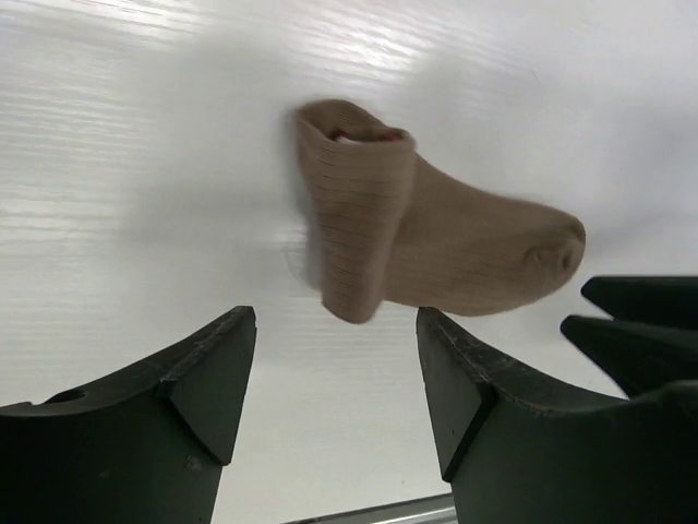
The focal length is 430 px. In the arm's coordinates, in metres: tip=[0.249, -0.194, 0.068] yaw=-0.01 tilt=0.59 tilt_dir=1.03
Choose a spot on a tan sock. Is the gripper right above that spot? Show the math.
Tan sock: at (412, 237)
Where the gripper would land: (299, 257)
Gap right in the image ≈ 0.057 m
Gap up in the image ≈ 0.005 m
Image right, in the arm's axes = (cos(yaw), sin(yaw)) = (cos(-0.01), sin(-0.01)) = (1.000, -0.010)
Image up, in the arm's axes = (-sin(yaw), cos(yaw)) = (0.010, 1.000)
Move = gap right * image right + gap up * image up = 0.057 * (1.000, -0.010) + 0.005 * (0.010, 1.000) = (0.057, 0.004) m
Goal = tip + move = (0.249, -0.194) + (0.057, 0.004) = (0.306, -0.190) m
Distance to move = sqrt(0.057^2 + 0.004^2) = 0.057 m
Lined up (within 0.02 m)? 0.057 >= 0.02, so no
